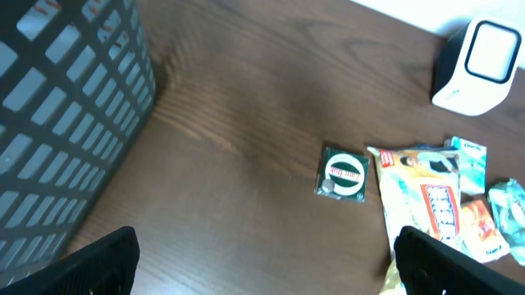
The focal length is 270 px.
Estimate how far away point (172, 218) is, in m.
0.341
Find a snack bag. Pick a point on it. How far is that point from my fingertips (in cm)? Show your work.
Where the fingertips would meet: pixel (261, 241), depth ≈ 9.5 cm
Snack bag: pixel (486, 245), depth ≈ 34.7 cm
Ahead = object depth - fingertip depth = 34.7 - 9.5 = 25.2 cm
Right of the fingertips ≈ 29.4 cm
Down from the fingertips ≈ 9.5 cm
Straight-line distance = √(ahead² + right² + down²) = √(25.2² + 29.4² + 9.5²) = 39.9 cm
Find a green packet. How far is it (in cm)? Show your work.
Location: (343, 166)
Edges: (318, 170), (365, 179)
Apparent size = √((365 - 318)² + (179 - 170)²) = 48 px
Real size ≈ 6.5 cm
Depth = focal length · real size / apparent size = 270 · 6.5 / 48 = 36.6 cm
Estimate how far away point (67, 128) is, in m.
0.209
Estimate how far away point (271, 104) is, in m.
0.403
